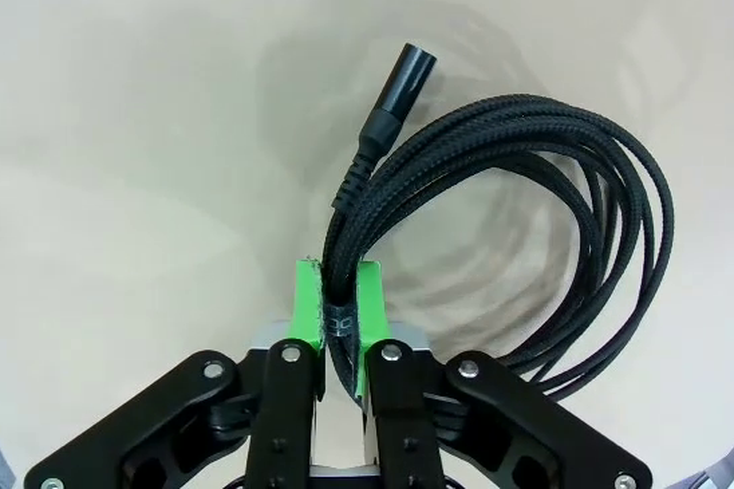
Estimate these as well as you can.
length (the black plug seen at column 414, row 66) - 5.1 cm.
